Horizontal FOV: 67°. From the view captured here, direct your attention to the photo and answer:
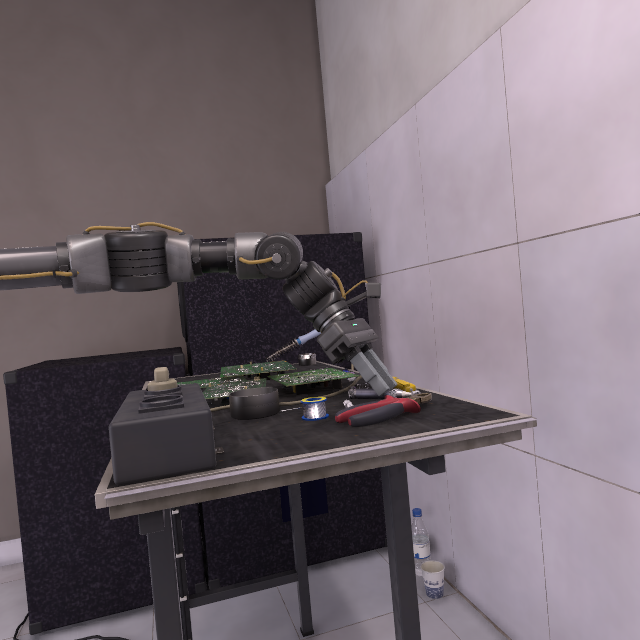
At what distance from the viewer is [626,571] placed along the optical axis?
0.930 metres

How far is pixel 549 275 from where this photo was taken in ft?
3.440

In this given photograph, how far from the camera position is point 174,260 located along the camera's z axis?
790 millimetres

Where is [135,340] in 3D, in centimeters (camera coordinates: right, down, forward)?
(-81.2, 9.0, 214.1)

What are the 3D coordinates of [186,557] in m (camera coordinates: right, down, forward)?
(-0.444, 0.790, 1.620)

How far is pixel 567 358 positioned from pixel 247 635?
3.863 feet

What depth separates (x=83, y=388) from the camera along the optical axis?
5.028ft

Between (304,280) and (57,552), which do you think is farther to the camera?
(57,552)

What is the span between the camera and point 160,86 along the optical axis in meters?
2.180

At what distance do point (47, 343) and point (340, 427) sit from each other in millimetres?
1836

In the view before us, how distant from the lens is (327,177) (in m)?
2.406

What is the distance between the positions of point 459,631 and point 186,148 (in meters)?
2.105

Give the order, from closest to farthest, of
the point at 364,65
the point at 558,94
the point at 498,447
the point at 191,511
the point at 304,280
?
the point at 304,280
the point at 558,94
the point at 498,447
the point at 191,511
the point at 364,65

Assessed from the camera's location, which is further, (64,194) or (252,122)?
(252,122)

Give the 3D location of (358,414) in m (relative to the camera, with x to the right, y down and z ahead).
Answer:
(0.049, 0.121, 0.621)

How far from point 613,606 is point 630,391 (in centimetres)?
44.6

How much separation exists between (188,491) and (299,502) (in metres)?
0.975

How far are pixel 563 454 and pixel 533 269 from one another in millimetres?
410

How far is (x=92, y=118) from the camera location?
6.881 ft

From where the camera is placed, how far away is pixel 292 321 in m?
1.731

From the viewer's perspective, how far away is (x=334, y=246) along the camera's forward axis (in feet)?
5.838

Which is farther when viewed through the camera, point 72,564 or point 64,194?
point 64,194

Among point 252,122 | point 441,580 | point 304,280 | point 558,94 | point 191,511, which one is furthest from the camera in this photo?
point 252,122
